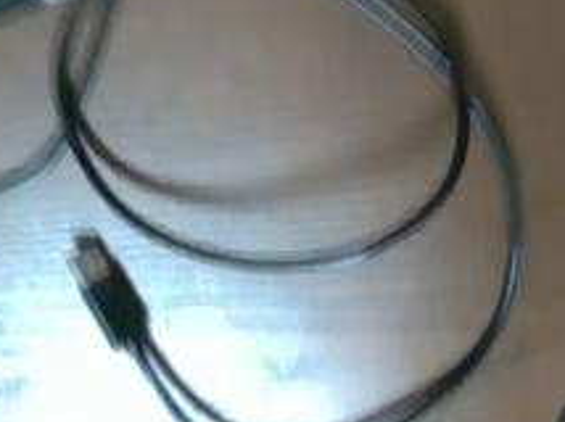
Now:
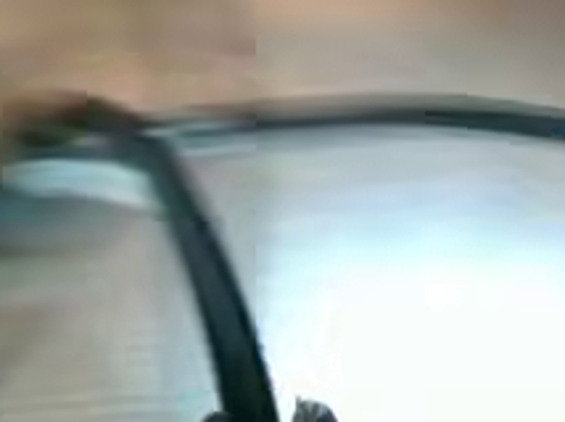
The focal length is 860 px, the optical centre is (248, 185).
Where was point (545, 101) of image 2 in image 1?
out of view
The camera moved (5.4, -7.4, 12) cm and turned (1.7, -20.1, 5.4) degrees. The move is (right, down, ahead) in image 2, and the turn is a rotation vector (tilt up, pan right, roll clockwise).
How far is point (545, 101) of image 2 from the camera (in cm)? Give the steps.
In image 1: out of view, so can't triangulate
Depth by eye ≈ 15.4 cm
